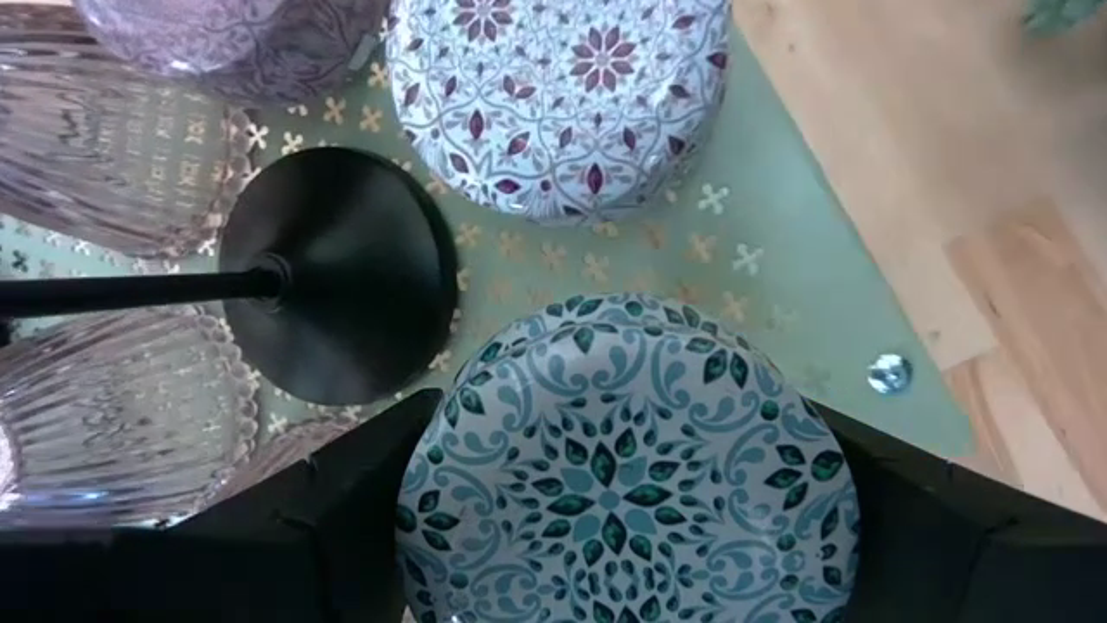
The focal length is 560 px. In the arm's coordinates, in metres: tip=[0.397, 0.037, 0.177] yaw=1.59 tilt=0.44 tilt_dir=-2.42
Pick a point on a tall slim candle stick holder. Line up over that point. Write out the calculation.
Tall slim candle stick holder: at (339, 267)
Spot straight below the gripper: (609, 415)
Gap right in the image ≈ -0.065 m
Gap up in the image ≈ 0.031 m
Image right, in the arm's axes = (cos(yaw), sin(yaw)) = (cos(1.59), sin(1.59)) = (-0.019, 1.000)
Image up, in the arm's axes = (-sin(yaw), cos(yaw)) = (-1.000, -0.019)
Move = gap right * image right + gap up * image up = -0.065 * (-0.019, 1.000) + 0.031 * (-1.000, -0.019) = (-0.030, -0.066) m
Goal = tip + move = (0.397, 0.037) + (-0.030, -0.066) = (0.367, -0.029) m
Distance to move = sqrt((-0.030)^2 + (-0.066)^2) = 0.072 m
Lined up before moving (within 0.02 m)? 0.072 >= 0.02, so no
